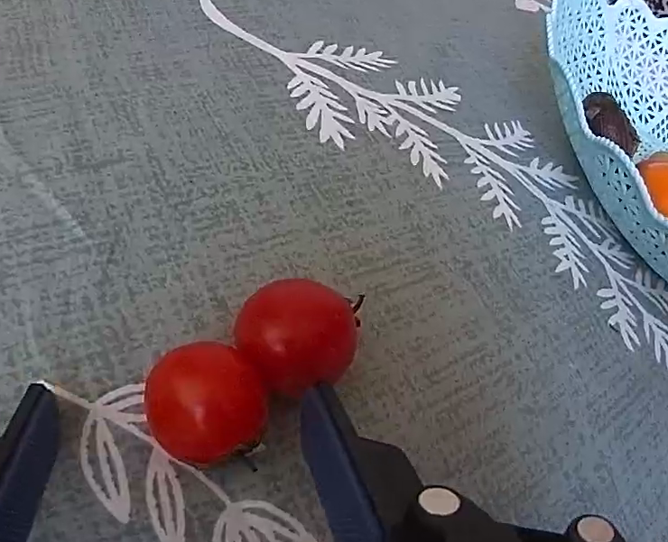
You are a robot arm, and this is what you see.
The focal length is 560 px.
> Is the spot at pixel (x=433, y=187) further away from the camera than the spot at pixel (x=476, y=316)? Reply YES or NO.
YES.
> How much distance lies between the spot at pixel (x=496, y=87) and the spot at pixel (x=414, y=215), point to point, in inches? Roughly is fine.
5
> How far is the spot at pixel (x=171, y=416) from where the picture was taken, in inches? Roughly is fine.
4
